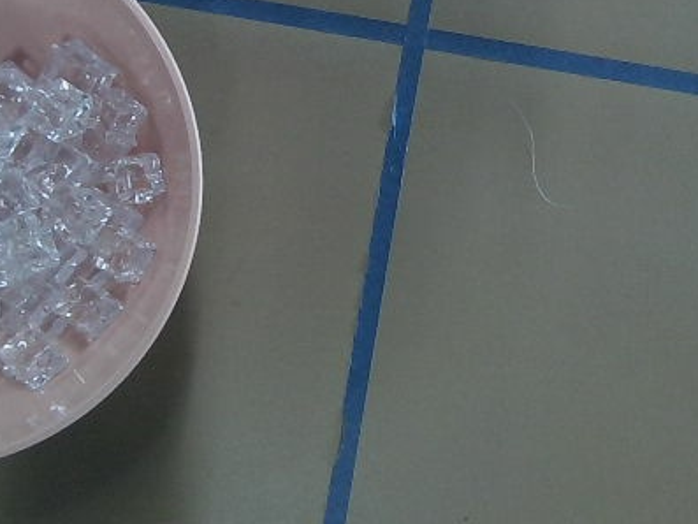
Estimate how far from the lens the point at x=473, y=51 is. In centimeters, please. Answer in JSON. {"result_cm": 38.7}
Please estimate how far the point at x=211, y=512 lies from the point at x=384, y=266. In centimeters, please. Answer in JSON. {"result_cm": 14.0}
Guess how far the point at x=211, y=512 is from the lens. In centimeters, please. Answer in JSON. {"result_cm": 38.4}
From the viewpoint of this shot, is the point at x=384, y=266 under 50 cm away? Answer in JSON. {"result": true}
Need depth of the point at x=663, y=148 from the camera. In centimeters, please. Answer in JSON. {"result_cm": 39.6}
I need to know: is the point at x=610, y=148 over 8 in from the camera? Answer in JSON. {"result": true}
